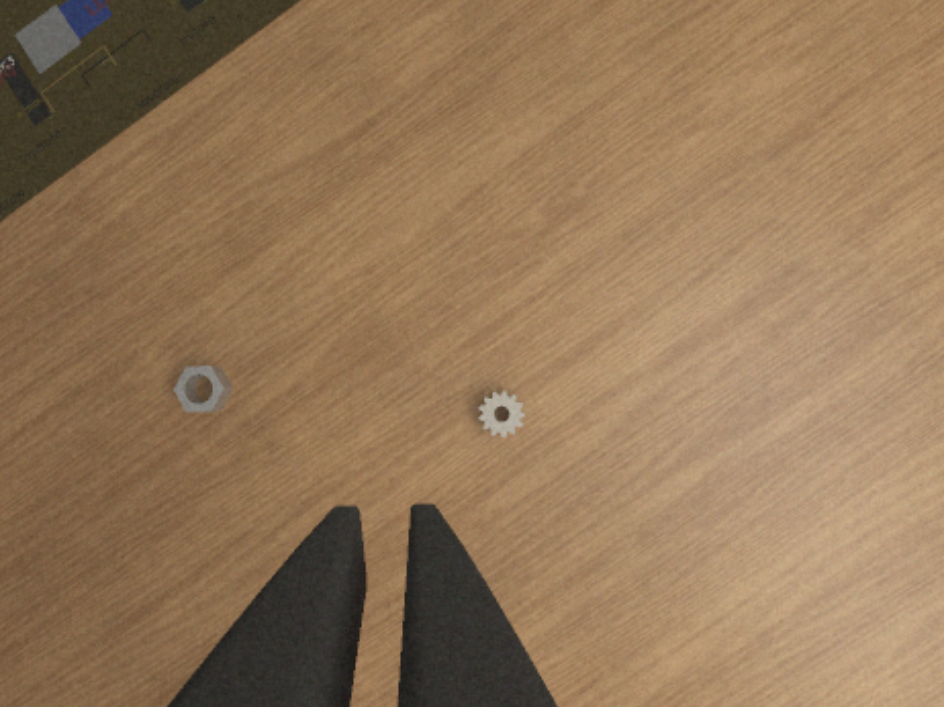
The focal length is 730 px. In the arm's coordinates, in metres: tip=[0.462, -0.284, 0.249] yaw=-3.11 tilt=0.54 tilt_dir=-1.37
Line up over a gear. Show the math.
Gear: at (493, 419)
Where the gripper would land: (496, 424)
Offset right in the image ≈ -0.002 m
Offset up in the image ≈ 0.002 m
Image right, in the arm's axes = (cos(yaw), sin(yaw)) = (cos(-3.11), sin(-3.11)) = (-1.000, -0.032)
Image up, in the arm's axes = (-sin(yaw), cos(yaw)) = (0.032, -1.000)
Move = offset right * image right + offset up * image up = -0.002 * (-1.000, -0.032) + 0.002 * (0.032, -1.000) = (0.002, -0.002) m
Target = tip + move = (0.462, -0.284) + (0.002, -0.002) = (0.464, -0.286) m
Length of the move = sqrt(0.002^2 + (-0.002)^2) = 0.003 m
Lined up already (within 0.02 m)? 0.003 < 0.02, so yes
